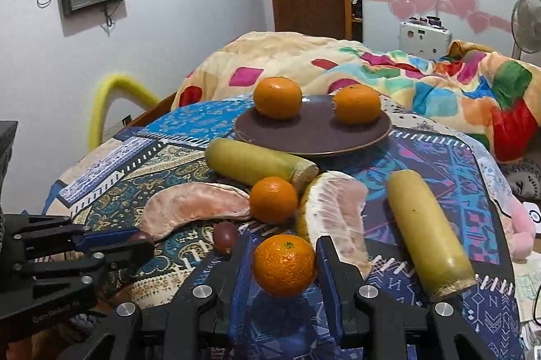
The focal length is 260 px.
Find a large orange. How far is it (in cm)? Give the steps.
Location: (274, 198)
Edges: (249, 200), (298, 200)
Apparent span = 298 − 249 = 49 px
Physical span ≈ 3.6 cm
Distance = focal length × physical span / apparent span = 260 × 3.6 / 49 = 19.1 cm
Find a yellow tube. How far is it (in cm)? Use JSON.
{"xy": [116, 81], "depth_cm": 105.3}
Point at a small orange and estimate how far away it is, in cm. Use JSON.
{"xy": [283, 261], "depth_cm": 10.8}
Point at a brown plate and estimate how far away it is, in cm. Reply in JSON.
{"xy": [313, 133], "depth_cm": 30.8}
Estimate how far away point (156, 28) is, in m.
1.219
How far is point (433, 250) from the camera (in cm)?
13.5
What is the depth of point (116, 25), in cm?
95.3
